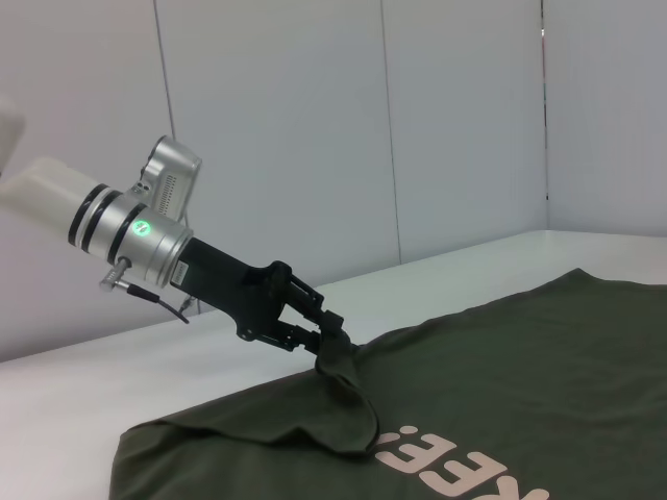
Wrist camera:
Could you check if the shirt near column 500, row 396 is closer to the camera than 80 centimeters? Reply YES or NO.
YES

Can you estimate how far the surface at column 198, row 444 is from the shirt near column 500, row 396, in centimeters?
Roughly 23.9 centimeters.

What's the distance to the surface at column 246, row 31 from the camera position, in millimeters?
Roughly 909 millimeters.

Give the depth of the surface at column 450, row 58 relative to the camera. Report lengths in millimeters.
Approximately 1124 millimeters.

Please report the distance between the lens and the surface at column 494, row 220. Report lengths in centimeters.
Its depth is about 122.9 centimeters.

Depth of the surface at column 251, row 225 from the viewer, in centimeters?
Close to 94.5 centimeters.

